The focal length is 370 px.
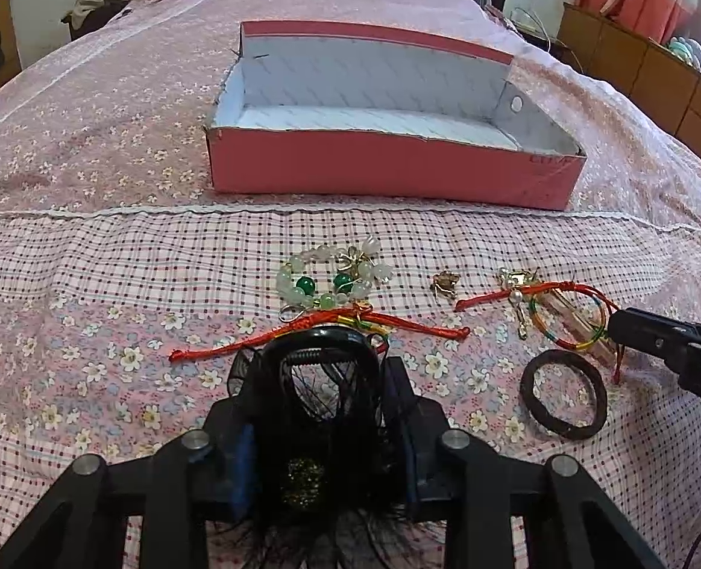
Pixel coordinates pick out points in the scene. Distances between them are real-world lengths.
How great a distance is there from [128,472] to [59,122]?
401 mm

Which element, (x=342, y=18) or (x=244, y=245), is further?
(x=342, y=18)

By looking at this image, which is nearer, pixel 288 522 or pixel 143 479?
pixel 143 479

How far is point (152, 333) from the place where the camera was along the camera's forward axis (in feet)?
0.51

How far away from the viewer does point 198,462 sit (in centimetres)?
6.5

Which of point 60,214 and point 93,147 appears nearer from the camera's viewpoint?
point 60,214

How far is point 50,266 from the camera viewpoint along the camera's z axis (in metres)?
0.17

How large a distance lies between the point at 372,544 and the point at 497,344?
11.5 cm

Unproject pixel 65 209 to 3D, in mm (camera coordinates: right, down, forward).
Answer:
(-201, -53, 202)

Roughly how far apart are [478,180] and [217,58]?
1.332ft

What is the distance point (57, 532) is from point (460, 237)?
0.23 m

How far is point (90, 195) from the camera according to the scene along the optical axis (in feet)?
0.70

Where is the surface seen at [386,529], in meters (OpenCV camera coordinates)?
(0.013, 0.081, 0.103)

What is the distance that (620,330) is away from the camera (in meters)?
0.17

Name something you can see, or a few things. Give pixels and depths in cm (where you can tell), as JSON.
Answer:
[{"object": "open pink box", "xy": [389, 173], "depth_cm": 22.5}, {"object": "green bead bracelet", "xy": [329, 280]}, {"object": "red cord", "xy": [307, 323]}, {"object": "small gold charm", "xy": [445, 280], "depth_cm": 19.8}, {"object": "black feathered hair clip", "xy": [304, 473], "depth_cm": 9.4}]

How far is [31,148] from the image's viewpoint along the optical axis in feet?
0.79

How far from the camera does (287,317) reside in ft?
0.58

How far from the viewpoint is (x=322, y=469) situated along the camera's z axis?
0.10m
